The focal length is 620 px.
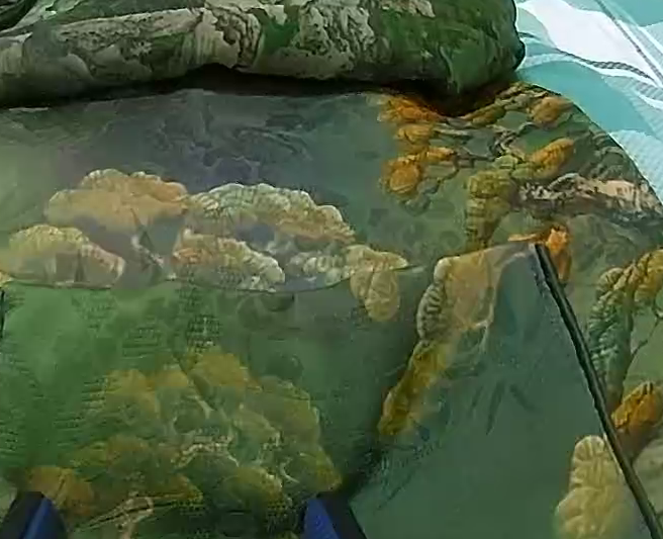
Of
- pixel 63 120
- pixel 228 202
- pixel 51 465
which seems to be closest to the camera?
pixel 51 465

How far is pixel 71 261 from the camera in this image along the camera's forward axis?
0.132m

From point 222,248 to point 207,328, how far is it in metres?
0.027

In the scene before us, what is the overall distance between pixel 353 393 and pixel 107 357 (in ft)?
0.155

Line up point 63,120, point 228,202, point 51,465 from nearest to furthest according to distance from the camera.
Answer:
point 51,465, point 228,202, point 63,120

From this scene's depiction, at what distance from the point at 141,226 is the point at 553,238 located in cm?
10.1

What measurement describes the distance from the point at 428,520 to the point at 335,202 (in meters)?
0.080

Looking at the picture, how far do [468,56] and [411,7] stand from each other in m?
0.026

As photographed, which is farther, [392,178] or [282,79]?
[282,79]

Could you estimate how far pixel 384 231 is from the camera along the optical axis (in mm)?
147

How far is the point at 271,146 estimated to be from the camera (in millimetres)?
169

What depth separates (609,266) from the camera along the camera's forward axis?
14.1 centimetres

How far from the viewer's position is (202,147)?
6.58 inches

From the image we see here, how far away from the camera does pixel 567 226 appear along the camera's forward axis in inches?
5.94

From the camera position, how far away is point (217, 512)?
10.0 centimetres

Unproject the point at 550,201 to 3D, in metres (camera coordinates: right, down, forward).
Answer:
(0.059, -0.019, 0.159)

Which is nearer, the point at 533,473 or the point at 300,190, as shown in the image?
the point at 533,473

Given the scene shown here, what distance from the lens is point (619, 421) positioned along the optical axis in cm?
11.7

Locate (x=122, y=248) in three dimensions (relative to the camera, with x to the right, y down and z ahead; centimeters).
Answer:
(-4.8, -0.5, 13.7)

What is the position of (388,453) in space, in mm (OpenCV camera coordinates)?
(12, 34, 113)

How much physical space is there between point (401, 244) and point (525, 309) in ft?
0.105

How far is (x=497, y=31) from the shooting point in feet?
0.713

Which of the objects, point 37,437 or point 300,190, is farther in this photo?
point 300,190
